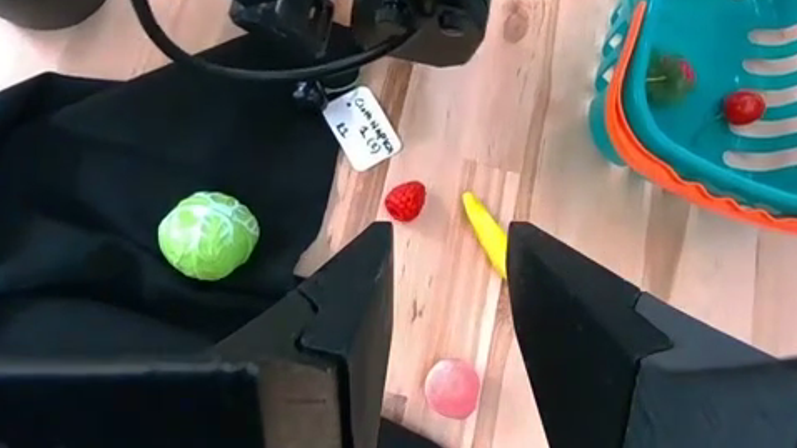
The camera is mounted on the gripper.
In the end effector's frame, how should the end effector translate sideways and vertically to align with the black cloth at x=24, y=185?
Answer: Left by 23.0 centimetres / down by 6.4 centimetres
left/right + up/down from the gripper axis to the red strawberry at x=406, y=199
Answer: Left by 1.4 centimetres / down by 8.5 centimetres
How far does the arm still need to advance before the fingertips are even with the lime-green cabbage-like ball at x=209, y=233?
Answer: About 16.1 centimetres
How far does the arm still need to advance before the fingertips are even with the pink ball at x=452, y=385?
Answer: About 15.5 centimetres
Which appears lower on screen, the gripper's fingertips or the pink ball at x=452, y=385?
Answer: The pink ball at x=452, y=385
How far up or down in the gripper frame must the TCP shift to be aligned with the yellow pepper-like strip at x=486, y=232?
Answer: Down by 10.7 centimetres
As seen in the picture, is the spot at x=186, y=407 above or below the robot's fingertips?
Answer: Below
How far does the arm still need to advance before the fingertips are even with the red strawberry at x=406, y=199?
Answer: About 21.1 centimetres
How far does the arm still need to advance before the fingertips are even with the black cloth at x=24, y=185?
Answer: About 18.3 centimetres
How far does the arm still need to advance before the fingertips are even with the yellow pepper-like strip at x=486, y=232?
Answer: About 21.0 centimetres
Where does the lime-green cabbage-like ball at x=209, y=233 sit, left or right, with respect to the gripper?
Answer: Left
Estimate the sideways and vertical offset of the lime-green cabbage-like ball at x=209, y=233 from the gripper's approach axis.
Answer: Left by 11.9 centimetres / down by 8.3 centimetres
